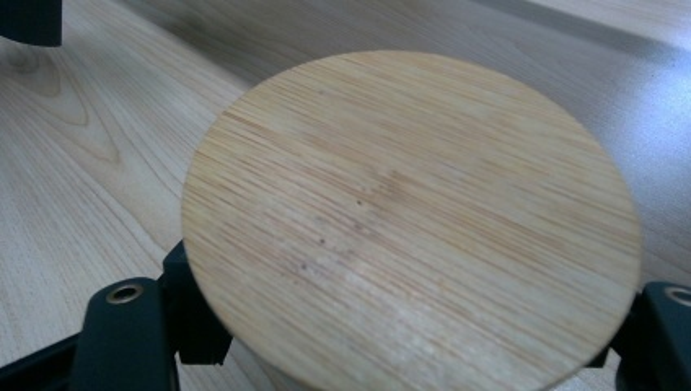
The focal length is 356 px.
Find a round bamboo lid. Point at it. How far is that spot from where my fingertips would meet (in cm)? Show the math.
Where the fingertips would meet: pixel (372, 215), depth ≈ 11.2 cm
Round bamboo lid: pixel (408, 213), depth ≈ 6.6 cm
Forward = object depth − fingertip depth = 6.6 − 11.2 = -4.6 cm
Right of the fingertips ≈ 0.3 cm
Down from the fingertips ≈ -0.3 cm
Distance = √(forward² + right² + down²) = √((-4.6)² + 0.3² + (-0.3)²) = 4.6 cm
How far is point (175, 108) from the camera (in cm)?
19.9
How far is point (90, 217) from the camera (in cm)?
15.3
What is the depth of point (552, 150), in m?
0.075
